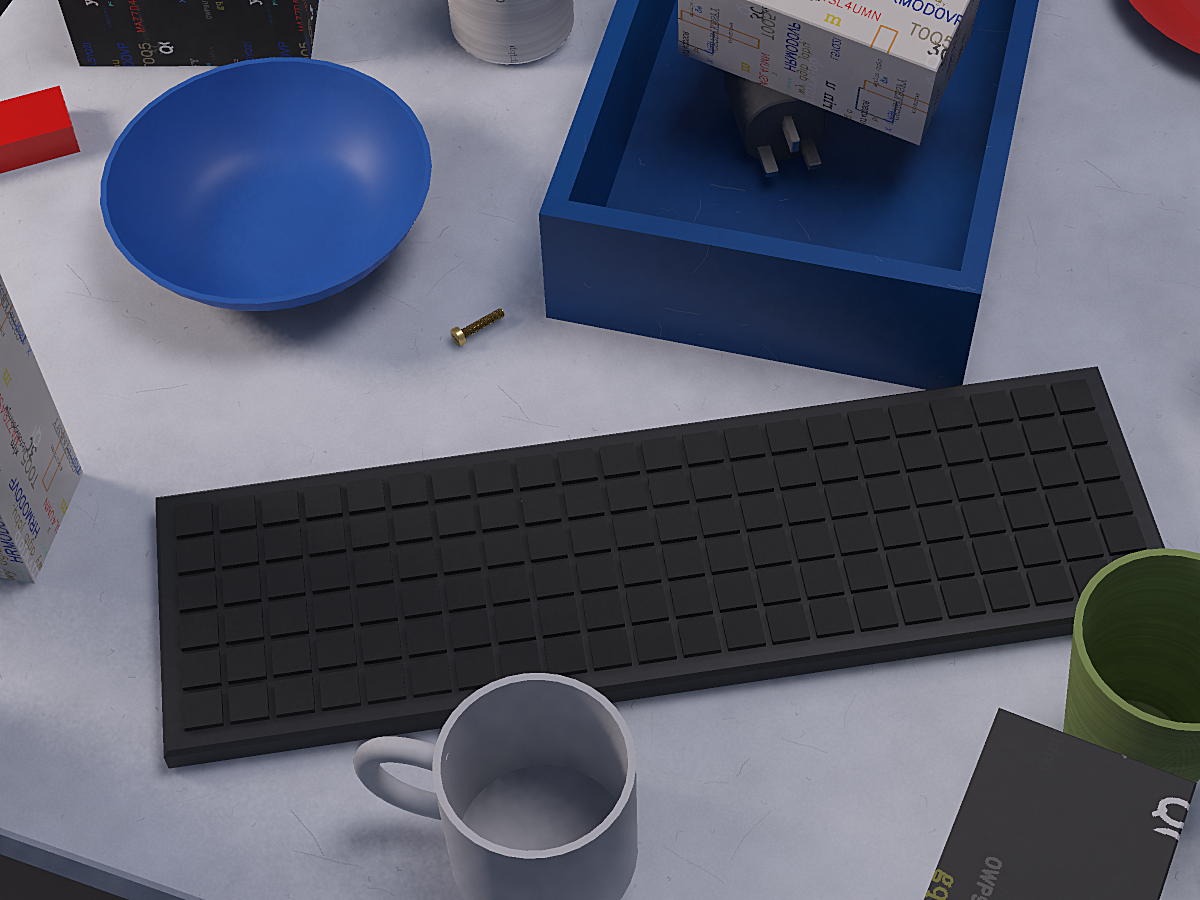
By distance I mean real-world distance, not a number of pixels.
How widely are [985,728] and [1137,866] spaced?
205 millimetres

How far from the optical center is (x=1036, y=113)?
1.04 metres

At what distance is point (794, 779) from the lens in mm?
828

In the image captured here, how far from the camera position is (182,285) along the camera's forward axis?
959mm

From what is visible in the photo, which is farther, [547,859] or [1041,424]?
[1041,424]

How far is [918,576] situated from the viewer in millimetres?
862

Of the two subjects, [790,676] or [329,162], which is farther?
[329,162]

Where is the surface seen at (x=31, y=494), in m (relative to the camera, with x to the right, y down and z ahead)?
(-0.246, 0.019, 0.871)

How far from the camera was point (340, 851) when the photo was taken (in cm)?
81.4

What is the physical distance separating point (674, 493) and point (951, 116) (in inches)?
11.08

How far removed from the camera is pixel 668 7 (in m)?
1.07

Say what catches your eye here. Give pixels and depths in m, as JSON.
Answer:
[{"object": "keyboard", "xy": [639, 561], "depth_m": 0.870}, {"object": "cup", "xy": [1140, 661], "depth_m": 0.820}]

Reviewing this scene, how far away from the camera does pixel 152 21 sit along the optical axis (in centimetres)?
104.5

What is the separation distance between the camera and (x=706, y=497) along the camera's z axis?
34.94 inches

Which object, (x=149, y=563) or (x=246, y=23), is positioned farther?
(x=246, y=23)

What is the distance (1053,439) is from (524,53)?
13.89 inches

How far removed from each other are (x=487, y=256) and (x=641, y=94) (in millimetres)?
127

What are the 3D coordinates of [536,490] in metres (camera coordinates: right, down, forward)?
(-0.028, 0.018, 0.895)
